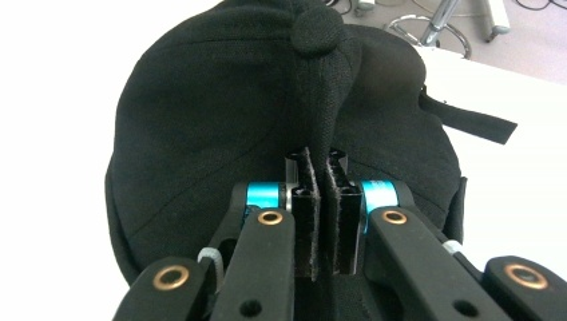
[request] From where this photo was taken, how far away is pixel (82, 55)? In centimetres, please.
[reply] Somewhere near 21.9cm.
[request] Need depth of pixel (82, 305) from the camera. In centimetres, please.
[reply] Its depth is about 14.0cm.
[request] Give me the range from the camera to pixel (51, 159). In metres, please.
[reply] That's 0.176m.
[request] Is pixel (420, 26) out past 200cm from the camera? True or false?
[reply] false
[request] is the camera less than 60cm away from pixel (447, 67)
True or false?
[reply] true
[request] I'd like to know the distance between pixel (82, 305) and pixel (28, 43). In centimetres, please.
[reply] About 20.5cm, straight-line.
